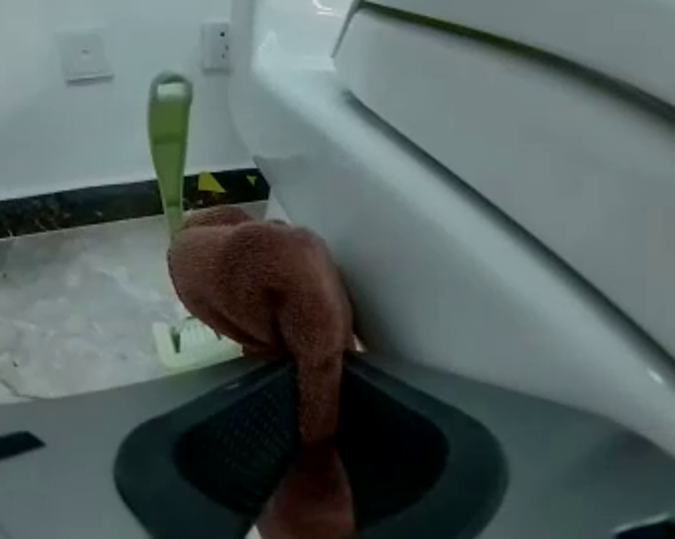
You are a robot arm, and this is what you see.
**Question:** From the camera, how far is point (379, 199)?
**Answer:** 0.092 meters

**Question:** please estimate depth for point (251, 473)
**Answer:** 0.084 meters

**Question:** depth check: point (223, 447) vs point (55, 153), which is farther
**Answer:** Point (55, 153)

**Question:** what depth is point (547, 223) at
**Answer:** 0.054 meters

